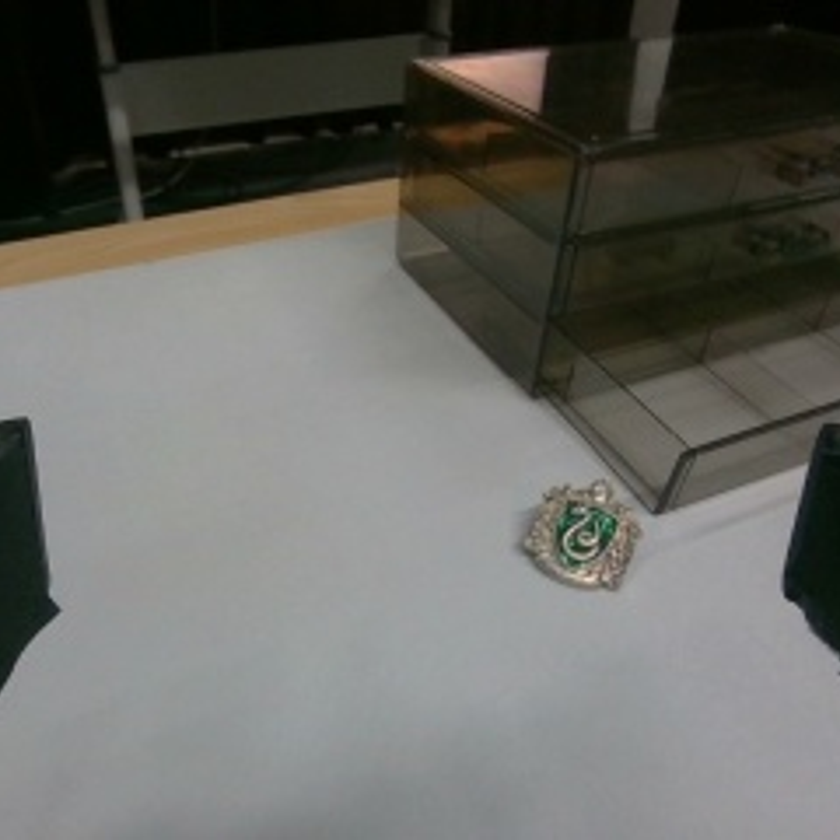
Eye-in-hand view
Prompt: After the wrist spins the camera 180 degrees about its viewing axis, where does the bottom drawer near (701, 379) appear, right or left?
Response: left

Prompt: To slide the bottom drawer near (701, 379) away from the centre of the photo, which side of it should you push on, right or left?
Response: left

